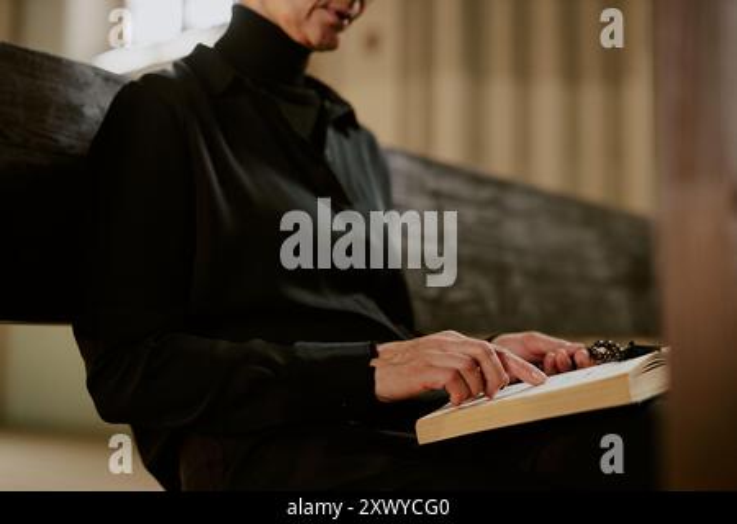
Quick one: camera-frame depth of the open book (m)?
1.14 m
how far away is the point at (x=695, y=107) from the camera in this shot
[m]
0.98 m
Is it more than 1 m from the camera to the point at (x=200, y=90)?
yes
